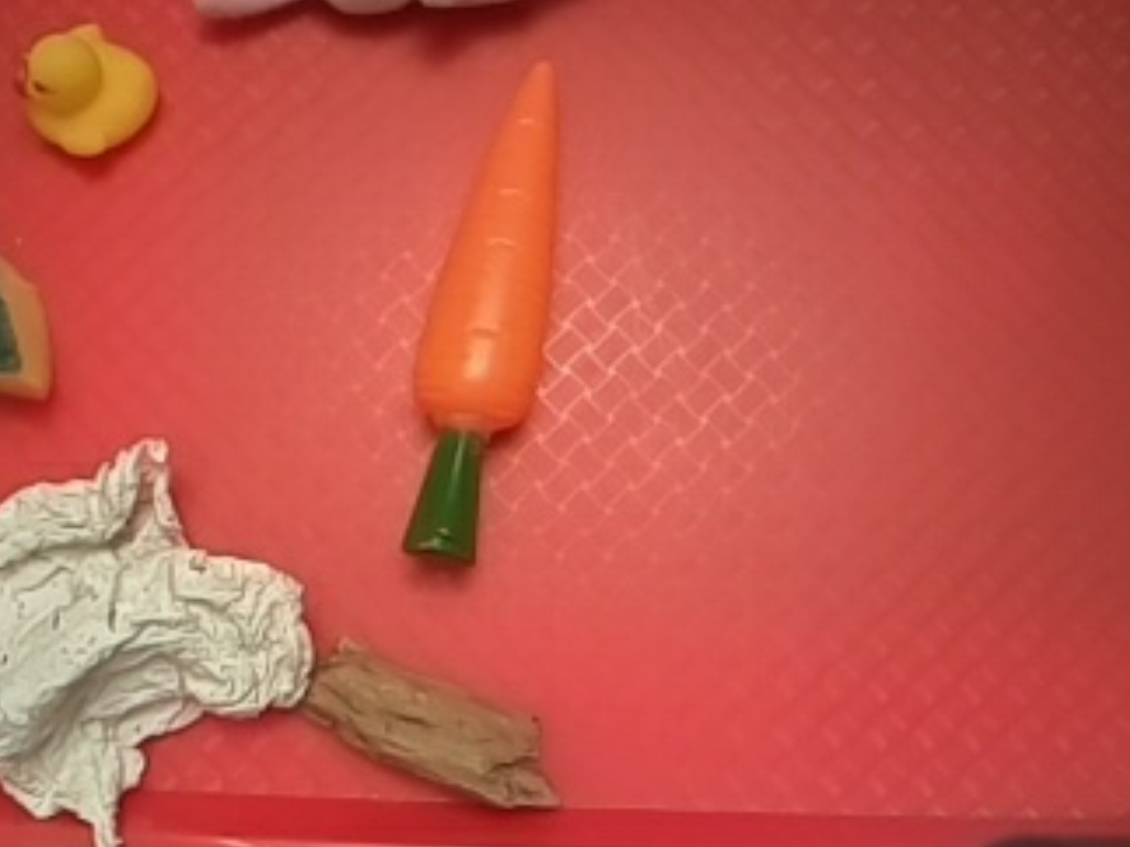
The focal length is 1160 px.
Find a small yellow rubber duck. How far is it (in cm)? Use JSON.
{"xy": [92, 96], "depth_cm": 29.0}
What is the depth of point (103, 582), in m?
0.264
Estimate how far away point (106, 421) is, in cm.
29.8
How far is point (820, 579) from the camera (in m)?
0.289
